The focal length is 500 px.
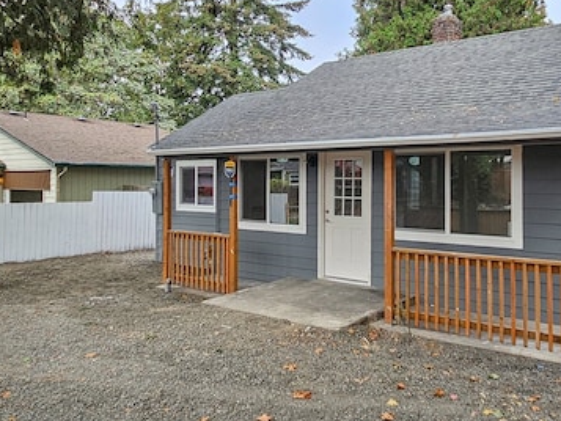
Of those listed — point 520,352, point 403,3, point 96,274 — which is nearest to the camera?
point 520,352

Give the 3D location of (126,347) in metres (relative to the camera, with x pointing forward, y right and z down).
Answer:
(5.25, -1.46, 1.31)

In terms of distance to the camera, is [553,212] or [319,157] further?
[319,157]

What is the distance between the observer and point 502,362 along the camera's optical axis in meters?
4.50

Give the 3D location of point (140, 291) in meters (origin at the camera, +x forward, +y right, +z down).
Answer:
(8.02, -2.06, 1.17)

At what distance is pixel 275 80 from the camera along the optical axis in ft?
69.4

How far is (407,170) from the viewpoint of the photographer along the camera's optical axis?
21.1 feet

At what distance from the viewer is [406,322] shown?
567 cm

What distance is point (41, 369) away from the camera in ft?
15.5

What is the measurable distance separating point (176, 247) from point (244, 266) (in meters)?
1.22

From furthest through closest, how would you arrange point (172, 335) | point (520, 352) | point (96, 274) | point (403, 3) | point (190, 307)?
point (403, 3) → point (96, 274) → point (190, 307) → point (172, 335) → point (520, 352)

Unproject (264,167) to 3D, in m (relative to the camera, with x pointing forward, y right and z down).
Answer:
(8.15, -0.22, -0.73)

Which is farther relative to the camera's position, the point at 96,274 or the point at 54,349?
the point at 96,274

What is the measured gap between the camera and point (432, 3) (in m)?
18.6

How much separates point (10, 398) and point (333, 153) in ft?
15.4

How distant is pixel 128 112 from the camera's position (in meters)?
22.7

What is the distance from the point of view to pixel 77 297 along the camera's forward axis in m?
7.66

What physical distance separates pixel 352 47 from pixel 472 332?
60.2 feet

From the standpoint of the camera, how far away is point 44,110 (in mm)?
22951

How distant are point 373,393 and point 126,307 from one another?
411 centimetres

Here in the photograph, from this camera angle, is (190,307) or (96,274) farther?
(96,274)

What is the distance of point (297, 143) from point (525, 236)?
3.03 metres

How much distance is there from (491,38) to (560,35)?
1188 mm
